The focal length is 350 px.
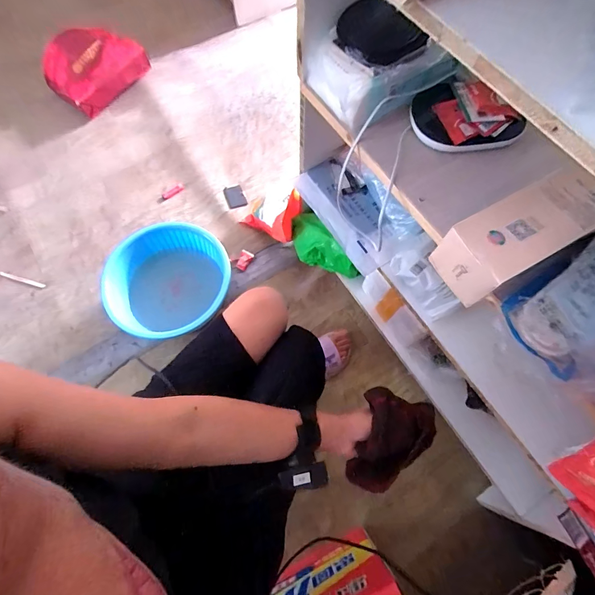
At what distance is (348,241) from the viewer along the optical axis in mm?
698

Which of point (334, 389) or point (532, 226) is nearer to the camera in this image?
point (532, 226)

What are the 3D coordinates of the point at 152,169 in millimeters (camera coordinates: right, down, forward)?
(-537, -475, 1283)

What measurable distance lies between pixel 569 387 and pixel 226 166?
4.140 ft

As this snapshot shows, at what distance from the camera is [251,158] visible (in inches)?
52.01

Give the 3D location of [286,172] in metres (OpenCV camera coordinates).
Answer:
(-0.042, -0.474, 1.314)

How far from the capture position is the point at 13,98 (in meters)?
1.235

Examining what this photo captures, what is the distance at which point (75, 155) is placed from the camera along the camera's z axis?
129.5cm

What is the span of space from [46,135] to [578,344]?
1.663 m

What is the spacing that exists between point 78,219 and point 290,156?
770 millimetres

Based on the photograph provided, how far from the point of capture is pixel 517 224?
1.229ft

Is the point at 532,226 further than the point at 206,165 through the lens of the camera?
No

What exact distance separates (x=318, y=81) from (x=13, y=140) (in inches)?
52.57

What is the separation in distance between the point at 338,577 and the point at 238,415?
0.504 metres

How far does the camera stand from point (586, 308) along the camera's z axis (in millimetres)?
392

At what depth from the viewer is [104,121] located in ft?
4.272

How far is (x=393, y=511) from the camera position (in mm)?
879

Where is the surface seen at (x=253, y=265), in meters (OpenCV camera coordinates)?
(-0.145, -0.104, 1.136)

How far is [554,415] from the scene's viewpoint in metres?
0.540

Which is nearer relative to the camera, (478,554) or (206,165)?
(478,554)

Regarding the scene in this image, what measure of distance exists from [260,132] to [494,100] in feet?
3.363

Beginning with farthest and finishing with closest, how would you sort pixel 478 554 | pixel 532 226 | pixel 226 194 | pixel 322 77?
pixel 226 194 → pixel 478 554 → pixel 322 77 → pixel 532 226

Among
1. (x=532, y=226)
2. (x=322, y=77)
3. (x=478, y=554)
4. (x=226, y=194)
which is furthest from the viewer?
(x=226, y=194)
